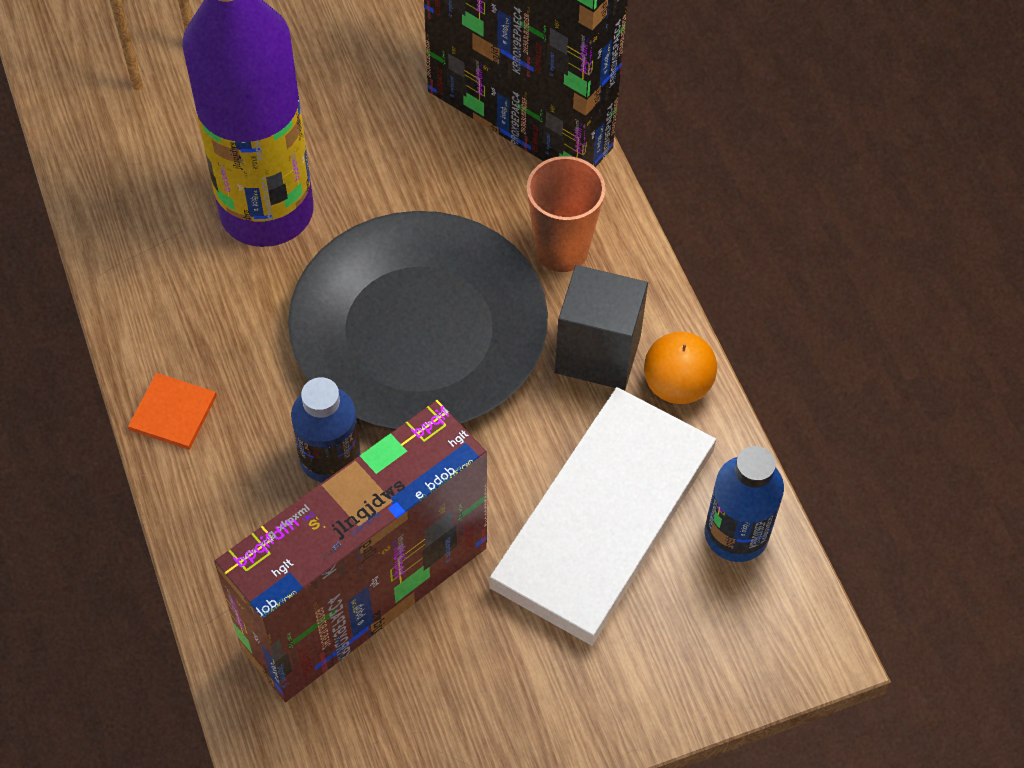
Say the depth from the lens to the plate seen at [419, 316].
162 centimetres
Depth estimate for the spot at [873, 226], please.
265 centimetres
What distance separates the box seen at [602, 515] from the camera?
150 centimetres
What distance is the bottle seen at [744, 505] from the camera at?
142 centimetres
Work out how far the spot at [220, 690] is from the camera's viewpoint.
144 centimetres
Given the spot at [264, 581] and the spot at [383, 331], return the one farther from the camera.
the spot at [383, 331]
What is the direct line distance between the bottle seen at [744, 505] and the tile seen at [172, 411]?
50 centimetres
